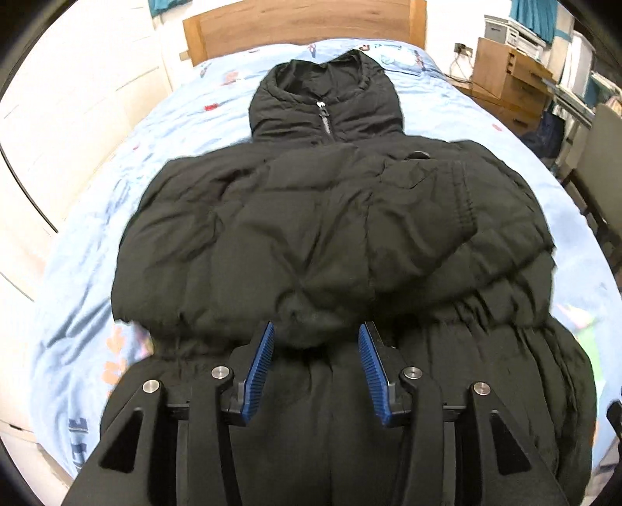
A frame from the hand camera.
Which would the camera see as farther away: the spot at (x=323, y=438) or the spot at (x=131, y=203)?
the spot at (x=131, y=203)
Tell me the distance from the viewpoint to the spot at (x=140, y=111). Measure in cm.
89.3 centimeters
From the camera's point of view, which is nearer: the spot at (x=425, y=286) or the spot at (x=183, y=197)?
the spot at (x=425, y=286)
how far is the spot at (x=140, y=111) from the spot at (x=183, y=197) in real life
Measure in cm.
138.1 centimeters
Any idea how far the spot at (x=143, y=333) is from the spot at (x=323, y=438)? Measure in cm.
21.2 centimeters
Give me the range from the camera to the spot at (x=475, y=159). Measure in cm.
22.0 centimeters
